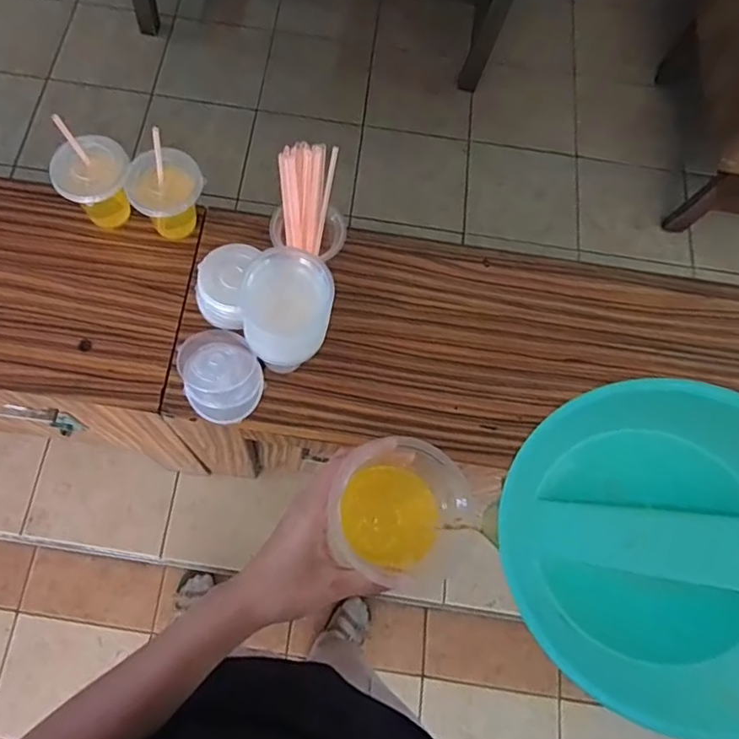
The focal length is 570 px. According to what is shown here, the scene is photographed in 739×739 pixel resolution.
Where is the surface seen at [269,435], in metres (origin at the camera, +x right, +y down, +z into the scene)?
(-0.128, 0.080, 0.690)

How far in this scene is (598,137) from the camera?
1.628m

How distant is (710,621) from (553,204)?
1419 mm

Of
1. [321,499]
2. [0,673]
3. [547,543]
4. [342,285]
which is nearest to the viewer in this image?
[547,543]

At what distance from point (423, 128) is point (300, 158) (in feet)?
3.407

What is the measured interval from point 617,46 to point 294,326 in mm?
1636

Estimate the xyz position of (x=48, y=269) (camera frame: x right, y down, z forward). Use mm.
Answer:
(-424, -132, 689)

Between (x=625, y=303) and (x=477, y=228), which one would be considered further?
(x=477, y=228)

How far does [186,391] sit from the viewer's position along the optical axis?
0.651m

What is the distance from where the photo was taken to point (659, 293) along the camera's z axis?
2.684ft

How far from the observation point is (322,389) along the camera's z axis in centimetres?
70.7

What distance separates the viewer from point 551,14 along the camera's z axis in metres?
1.635

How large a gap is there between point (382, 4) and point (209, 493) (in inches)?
58.79

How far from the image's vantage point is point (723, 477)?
208mm

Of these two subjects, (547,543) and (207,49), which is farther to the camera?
(207,49)

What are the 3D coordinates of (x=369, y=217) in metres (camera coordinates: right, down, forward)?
(-0.012, -0.394, 1.453)

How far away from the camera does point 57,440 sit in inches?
45.25

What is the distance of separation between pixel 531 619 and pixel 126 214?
2.253 feet

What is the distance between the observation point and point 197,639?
0.351 meters

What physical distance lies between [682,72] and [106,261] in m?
1.610

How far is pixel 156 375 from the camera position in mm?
670

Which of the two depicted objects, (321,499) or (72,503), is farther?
(72,503)

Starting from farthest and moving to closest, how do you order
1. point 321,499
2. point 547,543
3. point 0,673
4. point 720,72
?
point 720,72 → point 0,673 → point 321,499 → point 547,543
